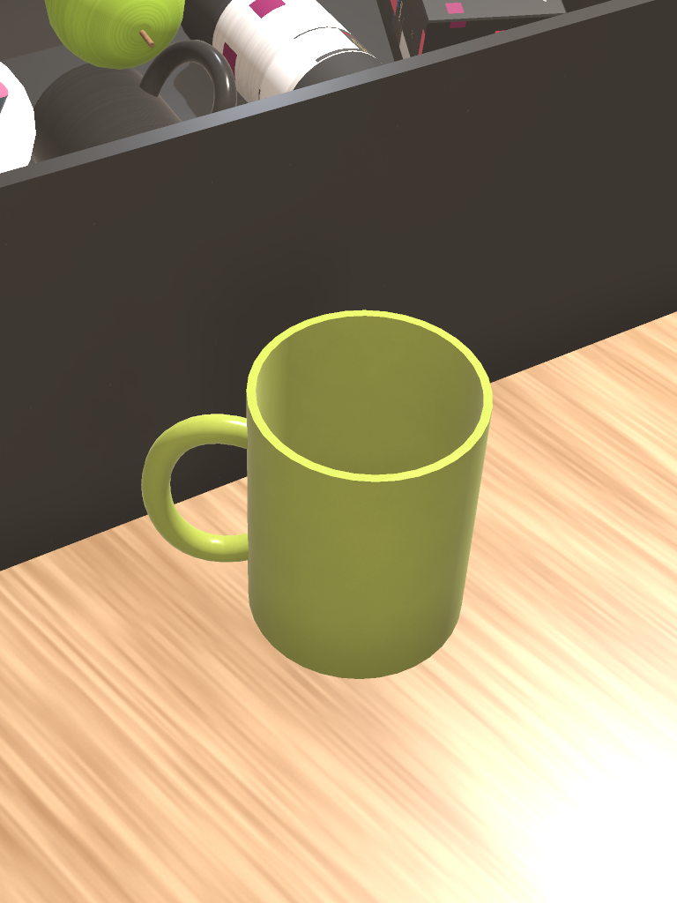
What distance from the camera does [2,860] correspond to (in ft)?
1.613

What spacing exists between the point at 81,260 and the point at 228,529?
141mm

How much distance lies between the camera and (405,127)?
529mm

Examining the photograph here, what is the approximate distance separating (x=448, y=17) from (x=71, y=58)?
0.245 meters

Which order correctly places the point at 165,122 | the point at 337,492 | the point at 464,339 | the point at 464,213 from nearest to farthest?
the point at 337,492 < the point at 464,213 < the point at 464,339 < the point at 165,122

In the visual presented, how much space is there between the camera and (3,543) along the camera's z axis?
0.565 m

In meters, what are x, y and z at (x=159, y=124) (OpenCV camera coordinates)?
(-0.078, -0.143, 0.664)

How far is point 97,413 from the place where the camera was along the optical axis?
545 mm

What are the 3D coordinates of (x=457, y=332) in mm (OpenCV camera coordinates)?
(49, -49, 620)

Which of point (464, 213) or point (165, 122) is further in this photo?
point (165, 122)

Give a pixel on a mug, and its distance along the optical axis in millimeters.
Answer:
[341, 533], 489 millimeters

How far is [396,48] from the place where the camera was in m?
0.717

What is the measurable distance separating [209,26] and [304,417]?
30.2 centimetres

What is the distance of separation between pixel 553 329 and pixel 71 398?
22.4 cm

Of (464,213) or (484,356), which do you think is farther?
(484,356)

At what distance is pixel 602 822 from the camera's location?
50.9cm

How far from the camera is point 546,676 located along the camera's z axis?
0.550 m

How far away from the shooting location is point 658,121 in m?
0.597
